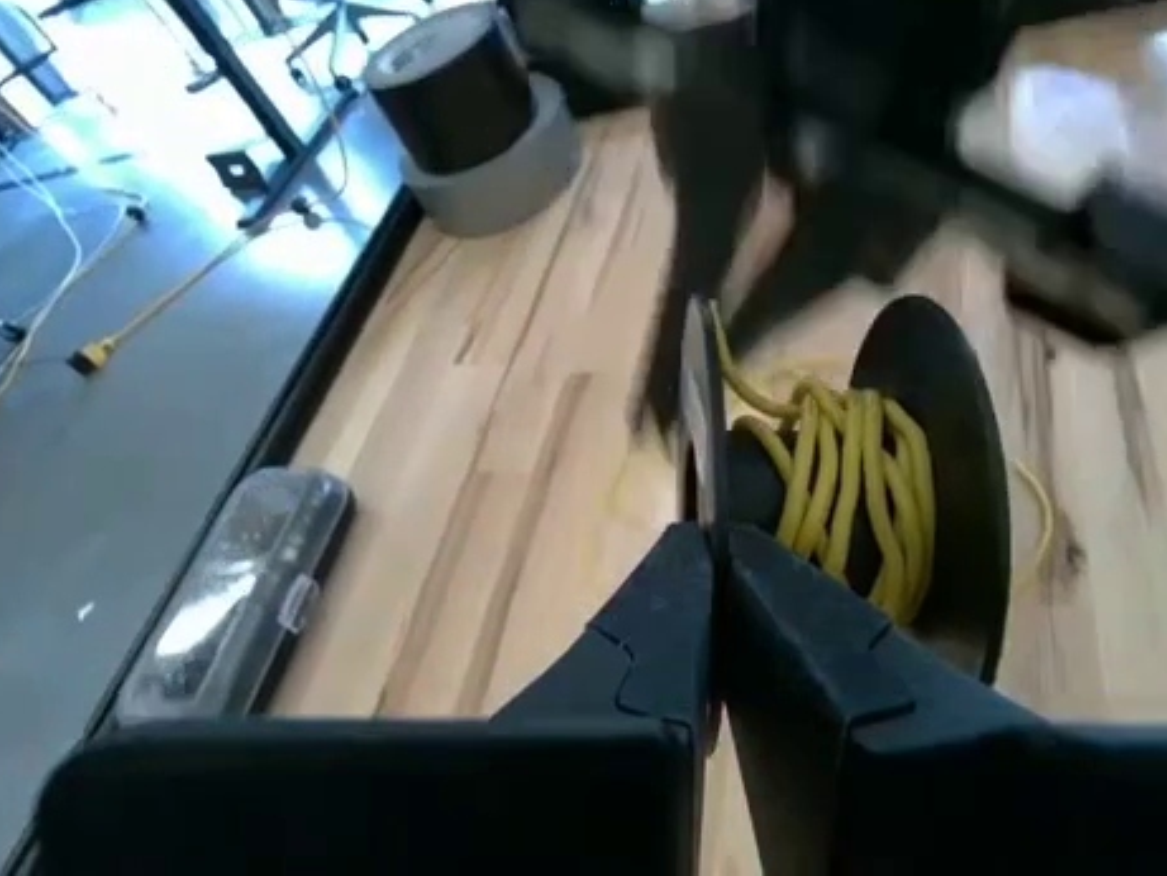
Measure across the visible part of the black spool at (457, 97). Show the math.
True size ≈ 11.6 cm
Edges: (420, 22), (488, 157)
Apparent size = √((488 − 420)² + (157 − 22)²) = 151 px
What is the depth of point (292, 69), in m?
3.34
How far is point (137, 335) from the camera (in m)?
2.69
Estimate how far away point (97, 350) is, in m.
2.67
